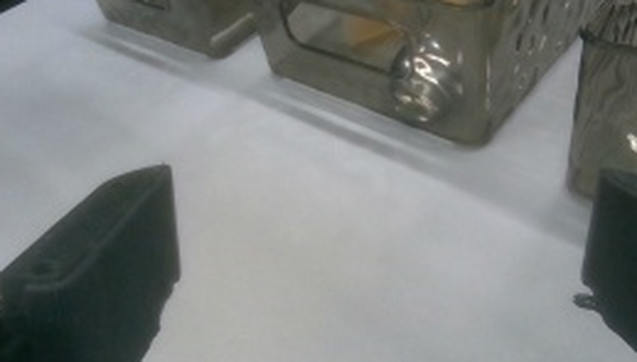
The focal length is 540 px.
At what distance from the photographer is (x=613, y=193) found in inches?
3.19

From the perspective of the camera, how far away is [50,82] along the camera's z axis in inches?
15.19

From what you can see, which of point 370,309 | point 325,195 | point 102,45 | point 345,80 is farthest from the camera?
point 102,45

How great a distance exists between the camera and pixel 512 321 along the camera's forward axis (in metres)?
0.19

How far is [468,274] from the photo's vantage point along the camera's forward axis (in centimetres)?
20.9

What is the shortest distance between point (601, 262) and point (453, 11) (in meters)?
0.14

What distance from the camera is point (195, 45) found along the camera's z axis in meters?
0.37

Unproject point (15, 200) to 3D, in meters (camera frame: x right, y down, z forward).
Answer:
(-0.167, 0.011, 0.298)

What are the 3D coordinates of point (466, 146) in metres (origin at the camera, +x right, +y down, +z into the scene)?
(0.072, -0.017, 0.257)

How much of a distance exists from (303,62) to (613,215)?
0.24 metres

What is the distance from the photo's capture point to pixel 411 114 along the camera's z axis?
0.27m

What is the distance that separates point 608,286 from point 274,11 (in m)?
0.24

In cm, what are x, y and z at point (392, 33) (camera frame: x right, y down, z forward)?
(3.8, -7.6, 27.2)

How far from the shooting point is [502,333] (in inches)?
7.47

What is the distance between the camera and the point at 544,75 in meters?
0.28

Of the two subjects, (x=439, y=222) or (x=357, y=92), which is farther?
(x=357, y=92)

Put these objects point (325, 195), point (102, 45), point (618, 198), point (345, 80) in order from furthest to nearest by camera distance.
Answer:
point (102, 45) → point (345, 80) → point (325, 195) → point (618, 198)

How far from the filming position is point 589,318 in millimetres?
187

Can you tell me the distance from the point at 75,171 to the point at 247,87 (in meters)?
0.11

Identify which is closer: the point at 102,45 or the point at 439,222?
the point at 439,222

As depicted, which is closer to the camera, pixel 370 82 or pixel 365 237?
pixel 365 237

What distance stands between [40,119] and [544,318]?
1.058 ft

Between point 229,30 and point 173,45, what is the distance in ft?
0.18
